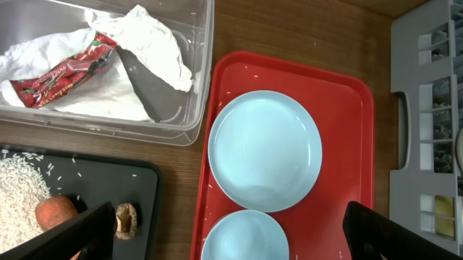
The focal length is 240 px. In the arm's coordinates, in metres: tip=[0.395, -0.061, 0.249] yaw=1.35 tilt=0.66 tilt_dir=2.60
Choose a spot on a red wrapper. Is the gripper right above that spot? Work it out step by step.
Red wrapper: pixel (39, 90)
Where the gripper would land: (189, 181)
Offset right in the image ~ -0.184 m
Offset up in the image ~ 0.107 m
Image right, in the arm's axes = (cos(yaw), sin(yaw)) = (cos(1.35), sin(1.35)) = (0.219, 0.976)
Image up, in the arm's axes = (-sin(yaw), cos(yaw)) = (-0.976, 0.219)
Move = offset right * image right + offset up * image up = -0.184 * (0.219, 0.976) + 0.107 * (-0.976, 0.219) = (-0.145, -0.156) m
New position = tip + move = (0.395, -0.061) + (-0.145, -0.156) = (0.250, -0.217) m
Distance to move = sqrt((-0.145)**2 + (-0.156)**2) = 0.213 m
Lined up (within 0.02 m)? 0.213 >= 0.02, so no
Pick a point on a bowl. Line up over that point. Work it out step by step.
Bowl: pixel (247, 237)
Where the gripper would land: (189, 181)
Offset right in the image ~ 0.087 m
Offset up in the image ~ -0.080 m
Image right, in the arm's axes = (cos(yaw), sin(yaw)) = (cos(1.35), sin(1.35)) = (0.219, 0.976)
Image up, in the arm's axes = (-sin(yaw), cos(yaw)) = (-0.976, 0.219)
Move = offset right * image right + offset up * image up = 0.087 * (0.219, 0.976) + (-0.080) * (-0.976, 0.219) = (0.097, 0.067) m
New position = tip + move = (0.395, -0.061) + (0.097, 0.067) = (0.492, 0.006) m
Distance to move = sqrt(0.097**2 + 0.067**2) = 0.118 m
Already lined up (within 0.02 m)? 0.118 >= 0.02, so no
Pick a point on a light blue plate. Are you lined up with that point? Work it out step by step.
Light blue plate: pixel (264, 148)
Where the gripper would land: (189, 181)
Offset right in the image ~ 0.116 m
Offset up in the image ~ 0.052 m
Image right, in the arm's axes = (cos(yaw), sin(yaw)) = (cos(1.35), sin(1.35)) = (0.219, 0.976)
Image up, in the arm's axes = (-sin(yaw), cos(yaw)) = (-0.976, 0.219)
Move = offset right * image right + offset up * image up = 0.116 * (0.219, 0.976) + 0.052 * (-0.976, 0.219) = (-0.025, 0.125) m
New position = tip + move = (0.395, -0.061) + (-0.025, 0.125) = (0.370, 0.064) m
Distance to move = sqrt((-0.025)**2 + 0.125**2) = 0.127 m
Lined up (within 0.02 m)? 0.127 >= 0.02, so no
